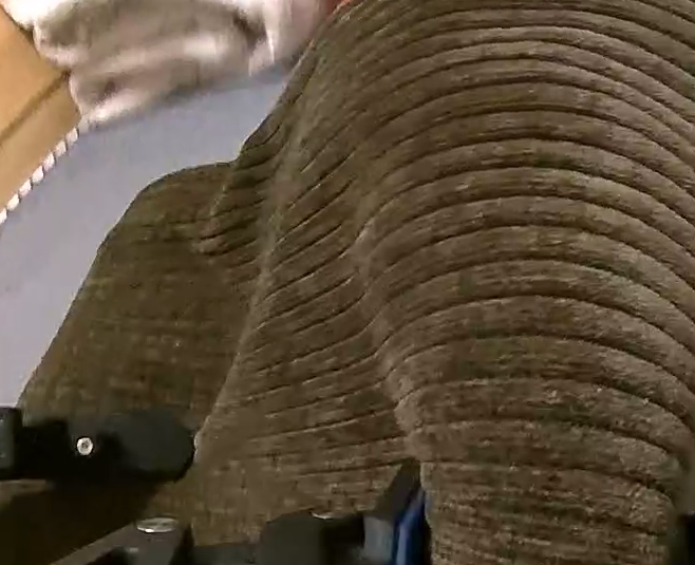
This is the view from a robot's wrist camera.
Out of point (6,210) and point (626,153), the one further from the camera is point (6,210).
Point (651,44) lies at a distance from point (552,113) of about 1.8cm.
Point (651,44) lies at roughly 10.2cm from the camera.
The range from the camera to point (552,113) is 10.3cm.
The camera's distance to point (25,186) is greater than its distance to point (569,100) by 109.8cm.
